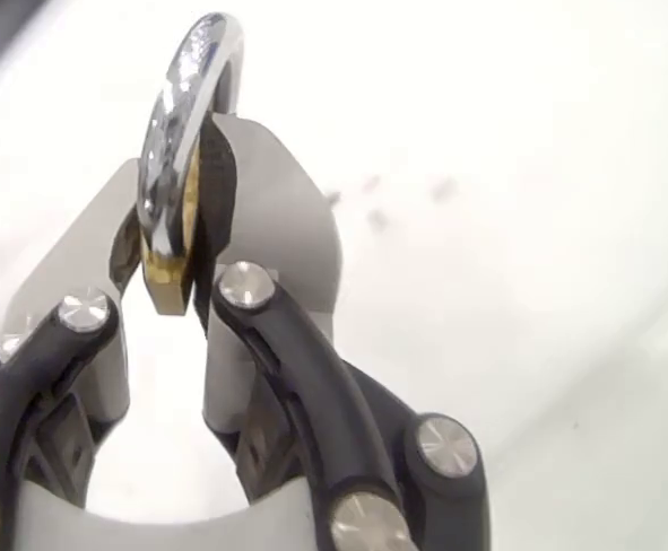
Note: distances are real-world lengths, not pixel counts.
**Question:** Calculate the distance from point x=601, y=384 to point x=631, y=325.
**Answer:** ~19 mm.

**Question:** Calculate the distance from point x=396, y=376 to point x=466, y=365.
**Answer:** ~23 mm.

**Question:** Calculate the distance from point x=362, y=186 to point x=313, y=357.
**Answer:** ~171 mm.

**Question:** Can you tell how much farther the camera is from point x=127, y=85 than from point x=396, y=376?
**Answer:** ~132 mm.

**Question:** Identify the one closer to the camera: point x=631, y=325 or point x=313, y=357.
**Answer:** Point x=313, y=357.

